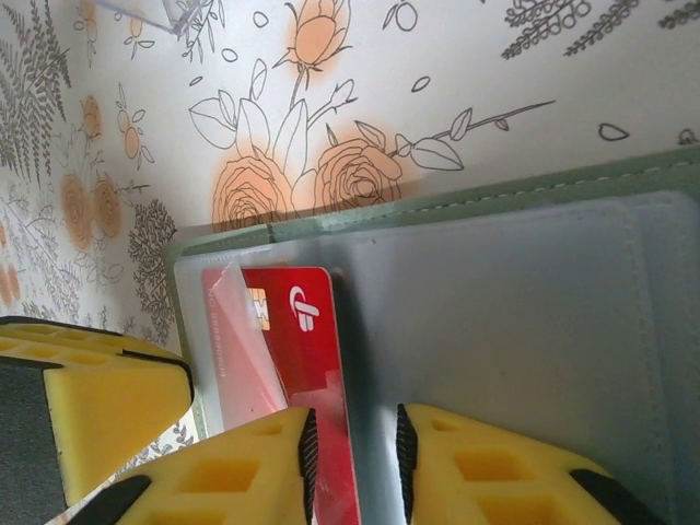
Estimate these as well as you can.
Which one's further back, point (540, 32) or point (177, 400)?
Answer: point (177, 400)
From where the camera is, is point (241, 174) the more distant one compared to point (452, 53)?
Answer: yes
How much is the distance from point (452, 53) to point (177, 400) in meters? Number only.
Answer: 0.123
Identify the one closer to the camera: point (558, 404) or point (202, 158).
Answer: point (558, 404)
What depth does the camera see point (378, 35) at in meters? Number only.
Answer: 0.088
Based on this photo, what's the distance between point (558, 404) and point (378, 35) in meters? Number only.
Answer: 0.078
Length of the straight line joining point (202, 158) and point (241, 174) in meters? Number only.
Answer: 0.021
